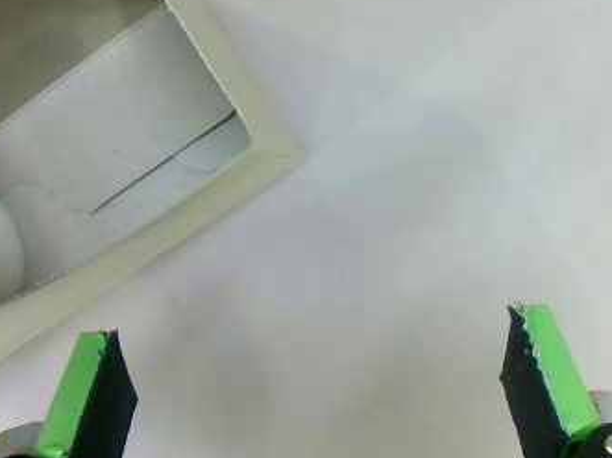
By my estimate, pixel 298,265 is 248 mm from the camera.
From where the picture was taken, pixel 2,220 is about 255 mm away.
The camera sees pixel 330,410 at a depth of 248 mm.
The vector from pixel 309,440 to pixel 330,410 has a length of 15 mm.
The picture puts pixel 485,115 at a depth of 236 mm.
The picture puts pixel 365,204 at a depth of 243 mm.
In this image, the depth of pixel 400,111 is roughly 240 mm.
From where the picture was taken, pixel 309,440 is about 249 mm away.
